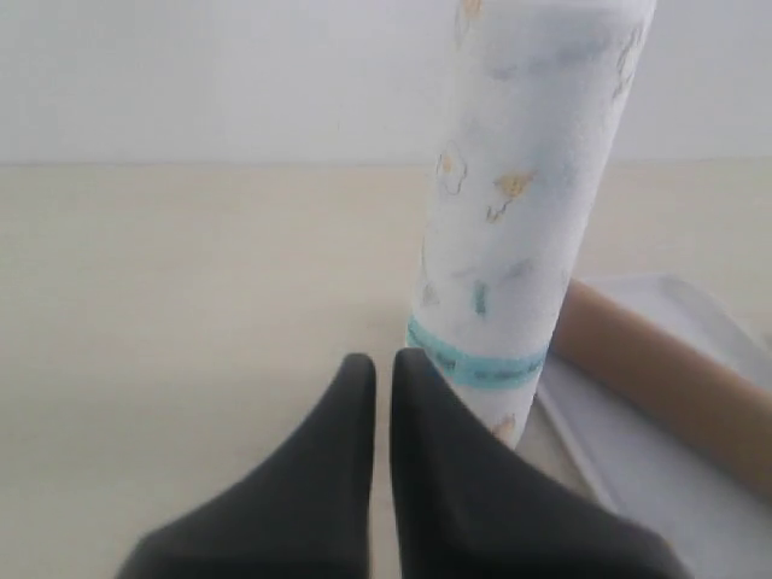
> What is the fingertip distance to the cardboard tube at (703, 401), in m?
0.301 m
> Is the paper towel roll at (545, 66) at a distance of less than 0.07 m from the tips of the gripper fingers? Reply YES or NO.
NO
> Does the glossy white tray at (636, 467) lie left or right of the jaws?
Right
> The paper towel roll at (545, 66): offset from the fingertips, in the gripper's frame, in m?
Right 0.062 m; up 0.062 m; forward 0.145 m
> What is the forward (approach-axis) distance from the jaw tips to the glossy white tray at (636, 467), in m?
0.189 m
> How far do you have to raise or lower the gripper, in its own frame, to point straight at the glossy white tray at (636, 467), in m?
Down 0.166 m
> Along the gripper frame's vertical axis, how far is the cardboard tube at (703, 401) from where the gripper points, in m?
Down 0.127 m
